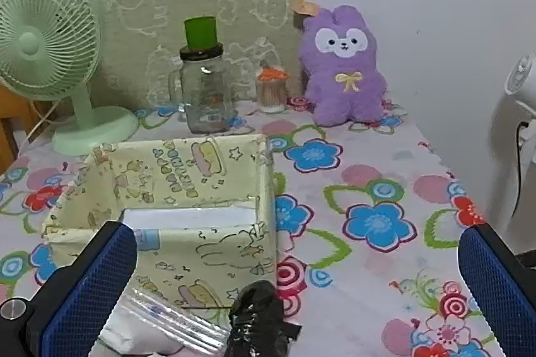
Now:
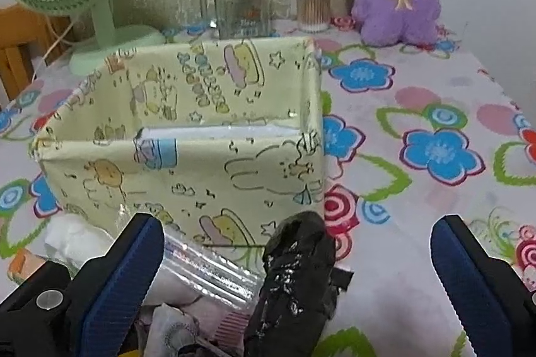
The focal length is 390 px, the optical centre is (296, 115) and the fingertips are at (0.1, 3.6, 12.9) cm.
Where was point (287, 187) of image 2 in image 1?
[245, 263]
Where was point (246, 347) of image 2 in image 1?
out of view
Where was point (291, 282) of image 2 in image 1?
[249, 334]
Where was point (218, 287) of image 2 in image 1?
[196, 339]
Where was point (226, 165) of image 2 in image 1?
[197, 248]
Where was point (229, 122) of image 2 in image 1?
[199, 204]
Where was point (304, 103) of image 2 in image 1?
[256, 196]
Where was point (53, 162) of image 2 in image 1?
[60, 244]
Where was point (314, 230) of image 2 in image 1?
[266, 295]
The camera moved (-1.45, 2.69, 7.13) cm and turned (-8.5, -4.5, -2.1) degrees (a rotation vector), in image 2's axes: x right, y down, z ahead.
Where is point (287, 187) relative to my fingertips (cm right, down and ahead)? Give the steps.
Same point in image 1: (245, 263)
Lens distortion: too large to triangulate
Depth ≈ 23.1 cm
Right of the camera = (x - centre x) * depth / focal length = (287 - 296) * 23.1 / 390 = -0.5 cm
Down from the camera = (y - centre y) * depth / focal length = (187 - 115) * 23.1 / 390 = 4.3 cm
Offset = (right, down, depth) - fingertips = (-0.5, 4.3, 23.1) - (0.1, 3.6, 12.9) = (-0.6, 0.7, 10.2) cm
Between the fingers? no
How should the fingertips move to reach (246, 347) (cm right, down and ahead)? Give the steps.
Same point in image 1: out of view, so can't triangulate
Depth ≈ 16.8 cm
Right of the camera ≈ -2.5 cm
Down from the camera ≈ 11.6 cm
Offset = (right, down, depth) - fingertips = (-2.5, 11.6, 16.8) - (0.1, 3.6, 12.9) = (-2.6, 8.0, 3.9) cm
Between the fingers? no
